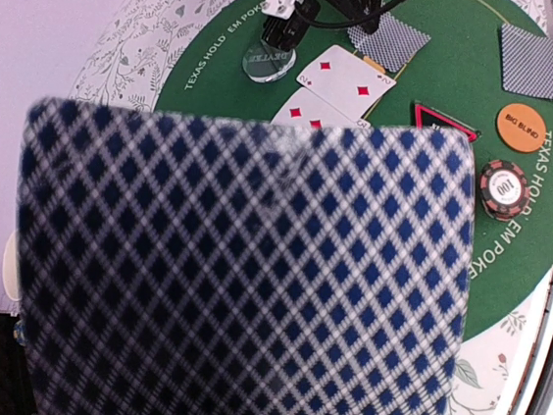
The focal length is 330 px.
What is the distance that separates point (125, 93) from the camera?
1.424 ft

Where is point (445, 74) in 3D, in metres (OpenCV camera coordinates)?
(0.162, -0.128, 0.276)

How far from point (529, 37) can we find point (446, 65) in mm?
109

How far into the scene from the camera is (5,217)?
44.5 cm

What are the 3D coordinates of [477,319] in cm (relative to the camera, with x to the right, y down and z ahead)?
(15.8, 8.8, 21.9)

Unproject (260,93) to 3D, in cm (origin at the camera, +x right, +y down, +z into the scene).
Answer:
(-1.7, -12.1, 34.2)

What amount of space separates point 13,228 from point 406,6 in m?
0.68

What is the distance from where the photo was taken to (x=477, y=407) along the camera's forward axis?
20.1cm

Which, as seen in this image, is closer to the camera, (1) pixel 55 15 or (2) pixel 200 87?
(2) pixel 200 87

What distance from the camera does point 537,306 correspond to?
20.4 cm

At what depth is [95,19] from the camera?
19.54 inches

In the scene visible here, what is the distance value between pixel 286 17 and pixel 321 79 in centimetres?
9.3

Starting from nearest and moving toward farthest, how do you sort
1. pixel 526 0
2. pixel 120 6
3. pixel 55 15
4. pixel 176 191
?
1. pixel 176 191
2. pixel 526 0
3. pixel 55 15
4. pixel 120 6

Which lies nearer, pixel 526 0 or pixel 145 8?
pixel 526 0

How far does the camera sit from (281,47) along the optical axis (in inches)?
10.05

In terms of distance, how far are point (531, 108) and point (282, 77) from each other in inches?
9.99

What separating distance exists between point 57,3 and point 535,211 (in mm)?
717

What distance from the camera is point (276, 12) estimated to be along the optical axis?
0.24m

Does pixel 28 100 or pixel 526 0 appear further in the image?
pixel 28 100

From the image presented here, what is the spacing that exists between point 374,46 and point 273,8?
12.2cm

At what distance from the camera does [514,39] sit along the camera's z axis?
0.25 m

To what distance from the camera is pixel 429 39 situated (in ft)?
0.95

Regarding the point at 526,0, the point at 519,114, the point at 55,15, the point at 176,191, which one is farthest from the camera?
the point at 55,15
